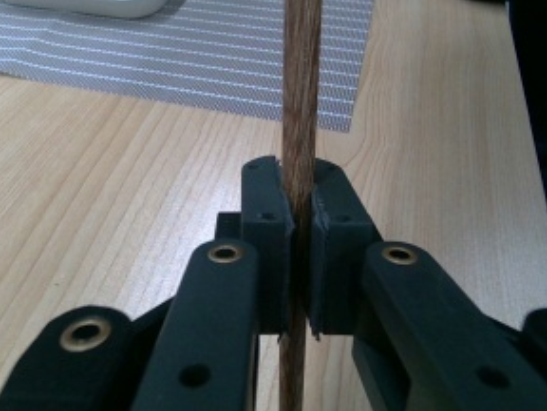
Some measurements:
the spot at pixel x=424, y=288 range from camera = 6.7 centimetres.
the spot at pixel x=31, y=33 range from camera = 27.7 centimetres.
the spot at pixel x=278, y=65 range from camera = 25.6 centimetres.
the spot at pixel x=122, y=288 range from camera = 17.1 centimetres.
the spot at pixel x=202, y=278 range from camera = 6.9 centimetres.
